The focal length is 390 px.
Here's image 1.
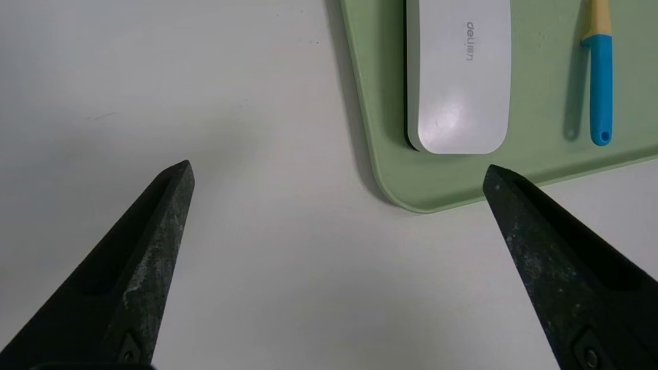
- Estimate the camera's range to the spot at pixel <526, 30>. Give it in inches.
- About 11.0in.
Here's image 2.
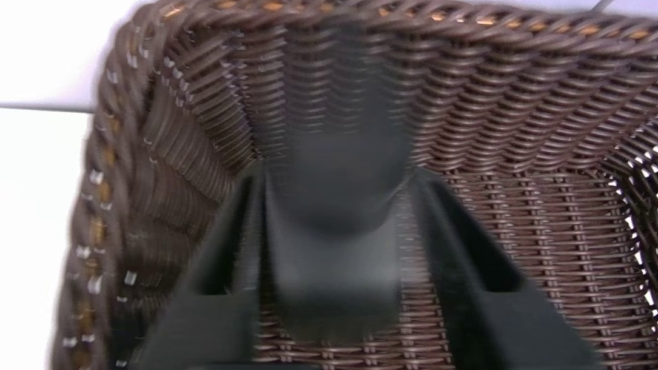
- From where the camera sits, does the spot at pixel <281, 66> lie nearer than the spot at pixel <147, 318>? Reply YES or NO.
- NO.
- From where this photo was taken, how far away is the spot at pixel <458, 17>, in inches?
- About 6.1in.
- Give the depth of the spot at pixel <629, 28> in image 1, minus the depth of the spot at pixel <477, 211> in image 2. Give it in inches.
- 2.6in.
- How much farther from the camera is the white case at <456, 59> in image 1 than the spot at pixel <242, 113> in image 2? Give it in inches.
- 1.7in.
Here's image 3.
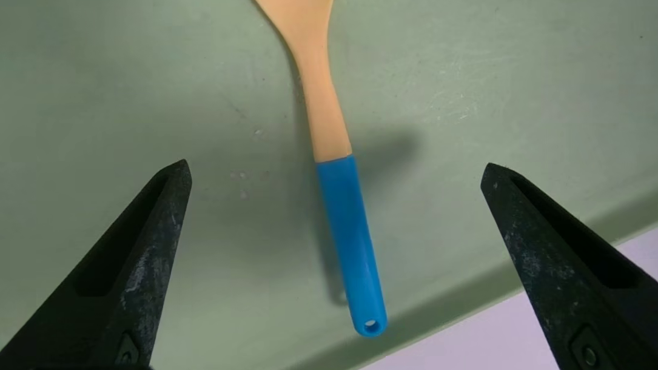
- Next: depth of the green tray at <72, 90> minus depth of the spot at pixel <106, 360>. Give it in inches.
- About 2.8in.
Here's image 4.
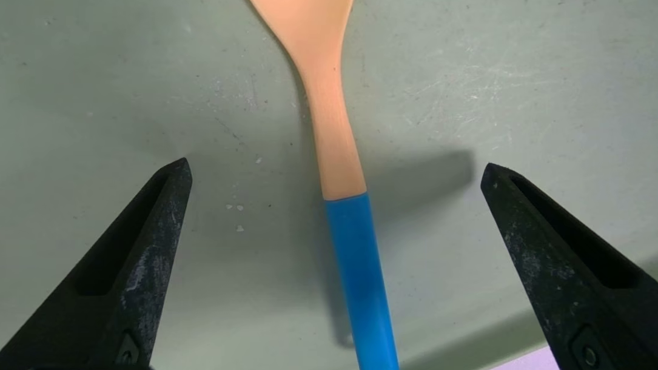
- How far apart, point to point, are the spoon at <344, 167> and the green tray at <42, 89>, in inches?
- About 3.9in.
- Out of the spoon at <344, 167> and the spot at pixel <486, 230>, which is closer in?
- The spoon at <344, 167>.
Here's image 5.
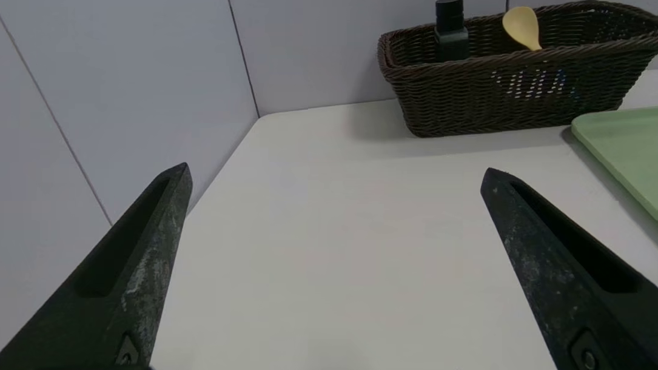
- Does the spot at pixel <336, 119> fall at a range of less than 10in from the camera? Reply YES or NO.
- NO.
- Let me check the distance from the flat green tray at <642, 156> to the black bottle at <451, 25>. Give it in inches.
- About 9.4in.
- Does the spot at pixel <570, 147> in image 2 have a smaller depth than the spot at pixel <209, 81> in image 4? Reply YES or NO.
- NO.
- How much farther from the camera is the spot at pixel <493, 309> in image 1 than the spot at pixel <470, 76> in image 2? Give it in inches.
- 3.9in.
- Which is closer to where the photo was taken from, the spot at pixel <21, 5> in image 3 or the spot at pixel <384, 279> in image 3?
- The spot at pixel <21, 5> in image 3.
